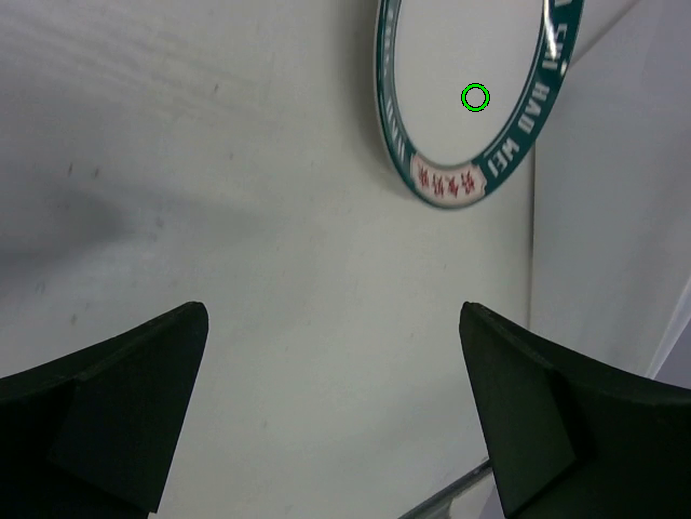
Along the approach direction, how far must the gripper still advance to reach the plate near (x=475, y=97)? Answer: The plate near (x=475, y=97) is 17.4cm ahead.
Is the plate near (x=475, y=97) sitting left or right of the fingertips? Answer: right
